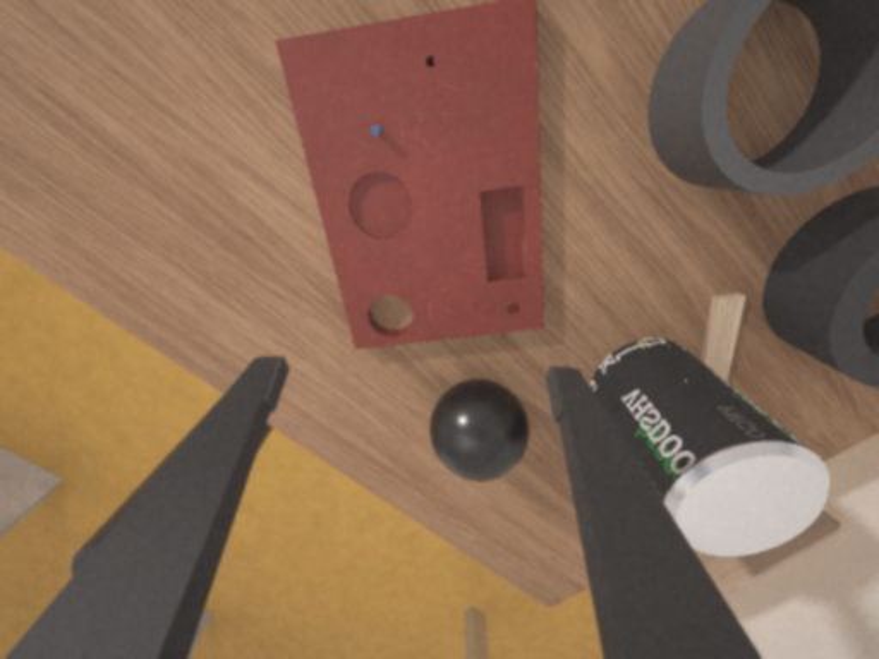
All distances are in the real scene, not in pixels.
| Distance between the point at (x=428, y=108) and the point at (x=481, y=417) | 17 centimetres |
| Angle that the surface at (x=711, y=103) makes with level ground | 2 degrees |
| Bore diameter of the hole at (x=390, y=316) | 3 centimetres |
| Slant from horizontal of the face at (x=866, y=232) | 90 degrees |
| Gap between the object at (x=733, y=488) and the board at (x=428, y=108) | 5 centimetres |
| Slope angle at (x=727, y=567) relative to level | 90 degrees |
